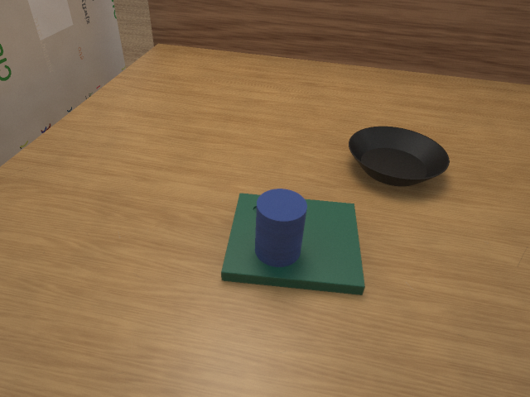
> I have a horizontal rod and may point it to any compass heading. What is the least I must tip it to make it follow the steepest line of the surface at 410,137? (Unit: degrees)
52
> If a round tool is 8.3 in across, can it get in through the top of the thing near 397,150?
No.
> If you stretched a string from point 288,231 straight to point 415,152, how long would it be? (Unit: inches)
12.3
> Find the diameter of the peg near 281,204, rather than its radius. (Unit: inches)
1.9
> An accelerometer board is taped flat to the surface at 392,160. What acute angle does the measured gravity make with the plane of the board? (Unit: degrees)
90
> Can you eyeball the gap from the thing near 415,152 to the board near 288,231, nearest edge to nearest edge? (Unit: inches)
2.3
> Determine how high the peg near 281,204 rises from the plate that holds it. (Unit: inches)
2.4
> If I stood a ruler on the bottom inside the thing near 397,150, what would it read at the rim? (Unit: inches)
1.0
